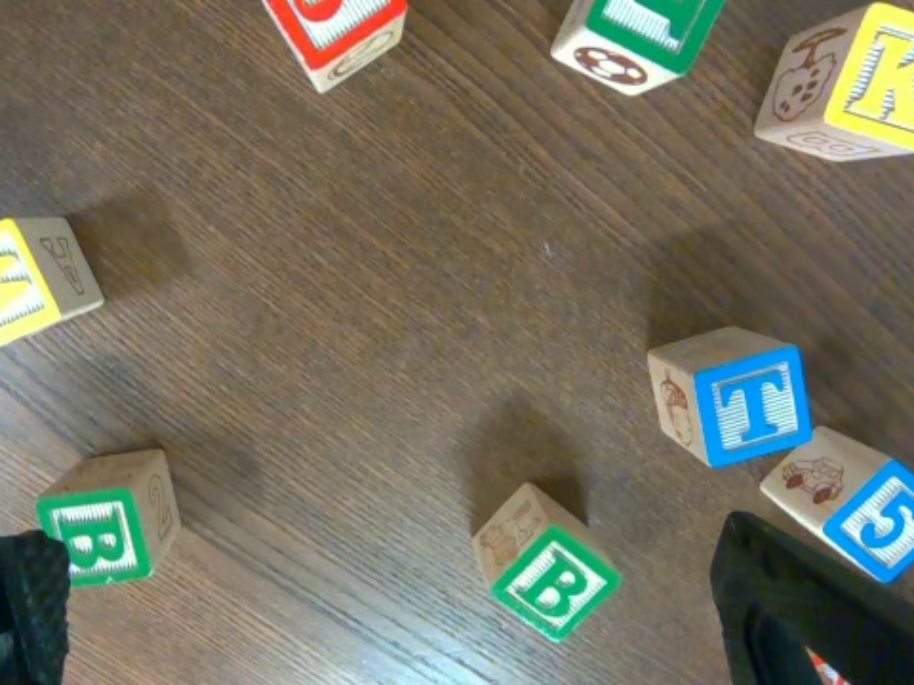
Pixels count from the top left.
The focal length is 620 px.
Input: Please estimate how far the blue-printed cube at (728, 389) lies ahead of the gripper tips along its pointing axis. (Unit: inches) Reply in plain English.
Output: The blue-printed cube at (728, 389) lies ahead of the gripper tips, along the gripper axis, by 3.2 inches.
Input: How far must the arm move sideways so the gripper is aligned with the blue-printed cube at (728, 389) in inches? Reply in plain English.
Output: Compared with the fingertips, the blue-printed cube at (728, 389) sits off to the side by 4.0 inches to the right.
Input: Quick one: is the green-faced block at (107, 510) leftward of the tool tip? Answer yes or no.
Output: Yes.
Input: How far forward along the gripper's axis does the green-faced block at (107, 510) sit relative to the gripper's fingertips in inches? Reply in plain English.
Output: The along-axis distance from the fingertips to the green-faced block at (107, 510) works out to 2.8 inches.
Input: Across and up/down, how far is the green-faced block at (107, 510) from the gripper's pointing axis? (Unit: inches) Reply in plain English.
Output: In the gripper's frame, pointing the fingers straight at the green-faced block at (107, 510) calls for a shift of 3.1 inches to the left and 2.1 inches down.
